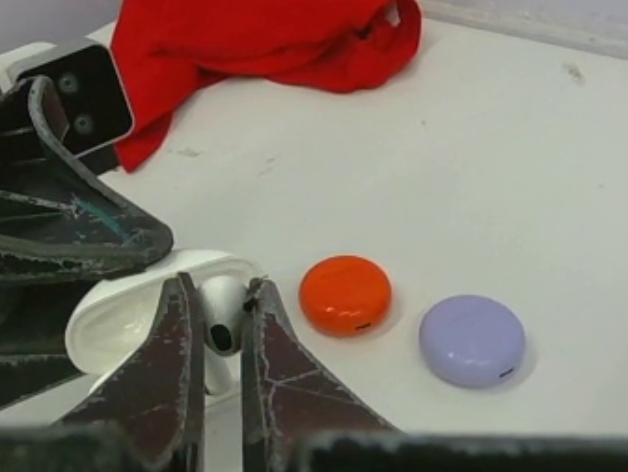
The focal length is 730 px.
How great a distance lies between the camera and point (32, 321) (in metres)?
0.191

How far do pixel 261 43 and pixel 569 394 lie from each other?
377mm

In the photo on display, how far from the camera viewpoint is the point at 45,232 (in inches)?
6.94

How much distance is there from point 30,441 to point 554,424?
33.0cm

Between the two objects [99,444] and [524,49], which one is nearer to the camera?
[99,444]

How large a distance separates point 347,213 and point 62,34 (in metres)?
0.466

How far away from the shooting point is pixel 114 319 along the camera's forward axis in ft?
0.535

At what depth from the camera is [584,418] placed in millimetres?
334

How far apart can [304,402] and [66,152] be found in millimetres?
146

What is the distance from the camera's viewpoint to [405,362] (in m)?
0.367

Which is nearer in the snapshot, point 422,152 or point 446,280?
point 446,280

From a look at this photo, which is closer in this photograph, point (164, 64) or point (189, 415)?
point (189, 415)

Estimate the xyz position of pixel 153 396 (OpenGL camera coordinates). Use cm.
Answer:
(-1.9, -1.9, -8.6)

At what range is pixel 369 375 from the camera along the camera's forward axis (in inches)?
14.26

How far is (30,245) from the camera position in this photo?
0.167 metres

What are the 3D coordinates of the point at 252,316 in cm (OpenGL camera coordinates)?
(-1.0, -1.3, -12.1)

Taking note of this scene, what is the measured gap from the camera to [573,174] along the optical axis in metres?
0.469

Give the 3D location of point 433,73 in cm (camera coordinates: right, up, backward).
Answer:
(9.3, 12.9, -58.6)

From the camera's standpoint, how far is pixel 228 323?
11.9 cm

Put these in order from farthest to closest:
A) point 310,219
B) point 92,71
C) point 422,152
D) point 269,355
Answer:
point 422,152 → point 310,219 → point 92,71 → point 269,355

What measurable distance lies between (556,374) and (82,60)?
25.5 cm

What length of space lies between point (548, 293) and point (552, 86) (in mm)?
217

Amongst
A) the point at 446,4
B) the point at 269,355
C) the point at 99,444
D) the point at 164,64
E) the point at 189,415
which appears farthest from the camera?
the point at 446,4
